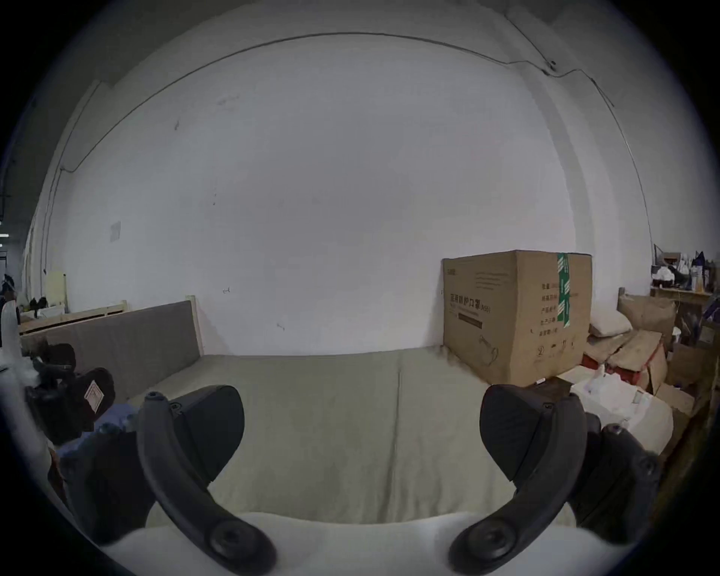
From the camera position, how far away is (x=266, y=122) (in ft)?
3.368

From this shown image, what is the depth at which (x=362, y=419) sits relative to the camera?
22.42 inches

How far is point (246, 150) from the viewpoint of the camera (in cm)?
103.9

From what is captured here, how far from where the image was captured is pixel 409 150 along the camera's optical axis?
1.078 meters

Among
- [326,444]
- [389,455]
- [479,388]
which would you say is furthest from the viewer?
[479,388]

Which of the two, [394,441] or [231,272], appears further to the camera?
[231,272]

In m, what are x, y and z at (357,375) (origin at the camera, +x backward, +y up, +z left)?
(-0.873, -0.377, 0.009)

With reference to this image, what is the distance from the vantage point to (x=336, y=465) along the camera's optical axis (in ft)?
1.252

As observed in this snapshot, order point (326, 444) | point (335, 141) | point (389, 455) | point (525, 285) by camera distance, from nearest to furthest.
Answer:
point (389, 455), point (326, 444), point (525, 285), point (335, 141)

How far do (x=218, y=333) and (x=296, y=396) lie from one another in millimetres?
771

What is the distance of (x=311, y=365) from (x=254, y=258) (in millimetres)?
663

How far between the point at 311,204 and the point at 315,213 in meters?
0.059

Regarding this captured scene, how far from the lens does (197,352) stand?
1.036 metres

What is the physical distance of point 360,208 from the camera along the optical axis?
110.5 cm

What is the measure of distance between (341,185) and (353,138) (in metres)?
0.331

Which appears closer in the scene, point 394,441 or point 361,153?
point 394,441

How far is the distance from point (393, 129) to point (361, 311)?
1.125 meters

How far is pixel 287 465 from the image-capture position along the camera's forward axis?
1.213 feet

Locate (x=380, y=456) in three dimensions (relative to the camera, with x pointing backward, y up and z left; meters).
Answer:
(-0.408, -0.405, -0.050)

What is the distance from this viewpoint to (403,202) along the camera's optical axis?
1109mm

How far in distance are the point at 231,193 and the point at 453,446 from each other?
1550mm

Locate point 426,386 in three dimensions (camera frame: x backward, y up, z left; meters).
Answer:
(-0.732, -0.373, -0.254)
